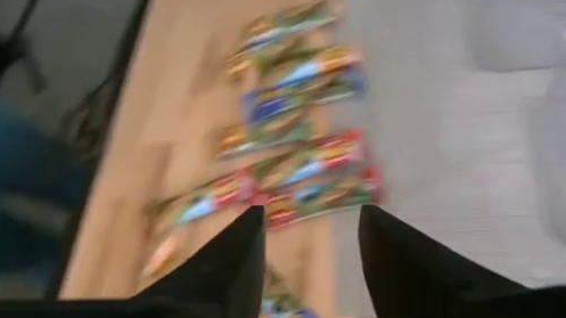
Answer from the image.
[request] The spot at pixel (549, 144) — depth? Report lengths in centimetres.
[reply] Looks like 36.2 centimetres.
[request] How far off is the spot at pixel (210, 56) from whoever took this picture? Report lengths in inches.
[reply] 19.9 inches from the camera.
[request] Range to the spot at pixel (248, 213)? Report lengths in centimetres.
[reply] Depth: 9.6 centimetres.
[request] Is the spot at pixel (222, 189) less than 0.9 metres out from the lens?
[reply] yes
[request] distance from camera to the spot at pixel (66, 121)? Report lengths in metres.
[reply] Roughly 1.585 metres from the viewpoint.
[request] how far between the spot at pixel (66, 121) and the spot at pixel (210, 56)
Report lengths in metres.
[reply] It comes to 1.372 metres.
